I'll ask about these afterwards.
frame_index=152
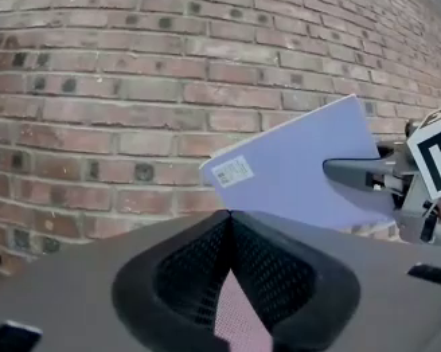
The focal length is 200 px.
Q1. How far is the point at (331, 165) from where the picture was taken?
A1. approximately 23.9cm

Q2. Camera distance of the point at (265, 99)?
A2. approximately 44.8cm

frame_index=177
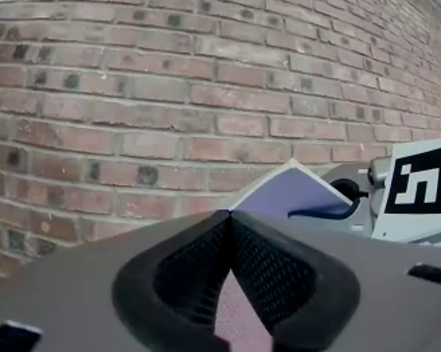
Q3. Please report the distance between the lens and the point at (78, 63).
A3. approximately 33.6cm

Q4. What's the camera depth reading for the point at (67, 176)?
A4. approximately 35.9cm

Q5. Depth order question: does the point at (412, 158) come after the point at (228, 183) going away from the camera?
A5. no

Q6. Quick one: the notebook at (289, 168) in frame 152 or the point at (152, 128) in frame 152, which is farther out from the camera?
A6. the point at (152, 128) in frame 152

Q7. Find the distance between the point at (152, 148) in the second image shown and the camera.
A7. approximately 38.8cm

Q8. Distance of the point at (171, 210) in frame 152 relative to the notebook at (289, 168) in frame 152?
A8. approximately 25.9cm

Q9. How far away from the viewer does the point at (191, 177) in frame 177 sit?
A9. approximately 40.9cm

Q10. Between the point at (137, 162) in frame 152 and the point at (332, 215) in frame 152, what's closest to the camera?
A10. the point at (332, 215) in frame 152

